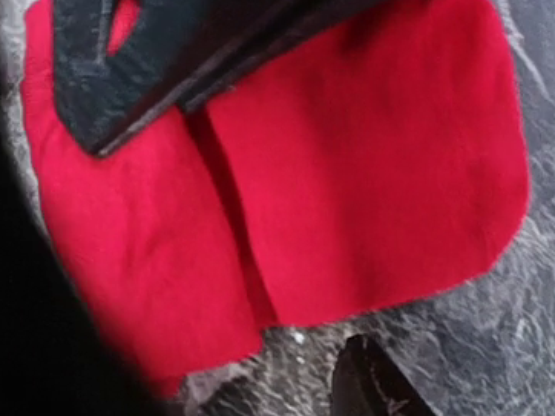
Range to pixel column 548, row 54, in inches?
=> 5.7 in
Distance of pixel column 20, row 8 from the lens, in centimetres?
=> 11.0 cm
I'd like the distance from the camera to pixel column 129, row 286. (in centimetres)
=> 9.4 cm
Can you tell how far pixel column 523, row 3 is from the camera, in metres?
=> 0.142 m
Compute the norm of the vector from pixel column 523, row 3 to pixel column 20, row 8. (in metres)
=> 0.143 m
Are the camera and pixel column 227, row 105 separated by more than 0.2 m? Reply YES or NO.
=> NO
